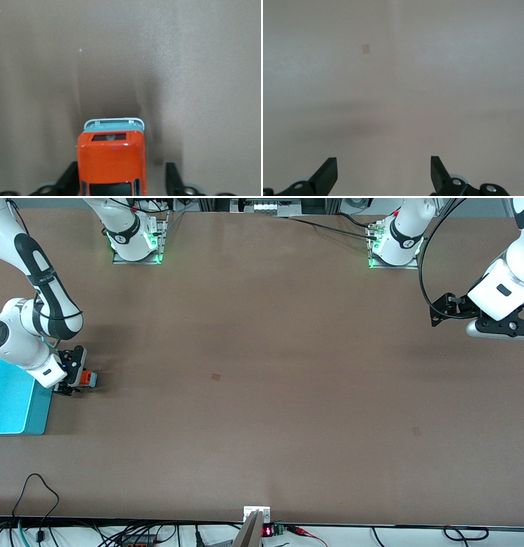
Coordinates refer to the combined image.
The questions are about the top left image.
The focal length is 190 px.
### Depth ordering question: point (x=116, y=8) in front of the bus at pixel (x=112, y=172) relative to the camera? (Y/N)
N

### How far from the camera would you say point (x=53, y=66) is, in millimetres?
about 166 mm

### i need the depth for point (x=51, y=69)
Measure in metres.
about 0.166 m

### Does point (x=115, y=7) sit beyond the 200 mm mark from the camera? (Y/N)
N

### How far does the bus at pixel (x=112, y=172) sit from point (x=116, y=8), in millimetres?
about 128 mm

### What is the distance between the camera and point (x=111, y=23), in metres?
about 0.161 m

